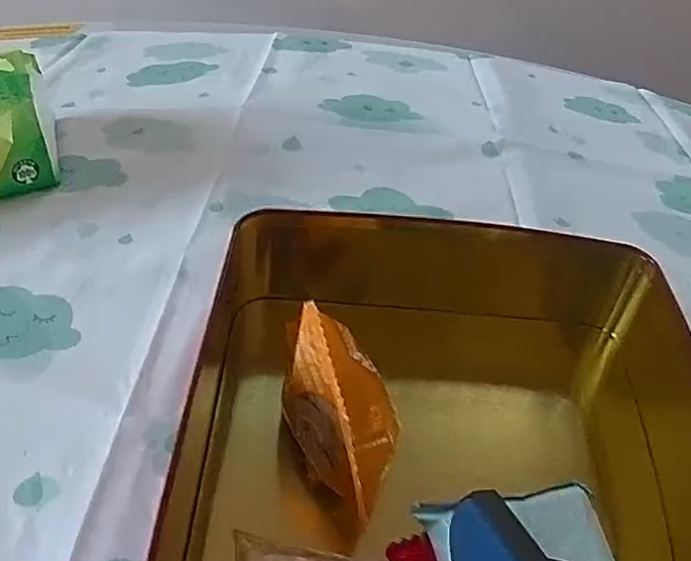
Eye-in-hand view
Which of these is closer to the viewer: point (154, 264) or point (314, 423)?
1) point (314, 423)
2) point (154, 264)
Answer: 1
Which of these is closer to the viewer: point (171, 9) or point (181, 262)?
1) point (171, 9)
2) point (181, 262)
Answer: 2
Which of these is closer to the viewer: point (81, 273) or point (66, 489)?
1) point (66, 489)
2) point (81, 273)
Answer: 1
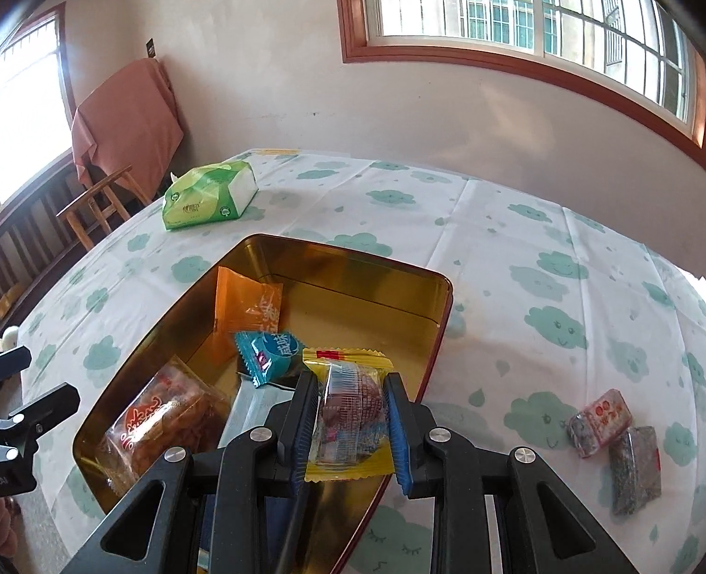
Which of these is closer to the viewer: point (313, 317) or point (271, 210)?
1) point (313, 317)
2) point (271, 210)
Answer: 1
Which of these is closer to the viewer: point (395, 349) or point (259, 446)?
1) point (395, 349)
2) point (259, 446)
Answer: 2
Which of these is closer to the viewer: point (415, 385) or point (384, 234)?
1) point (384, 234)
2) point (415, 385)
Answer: 2
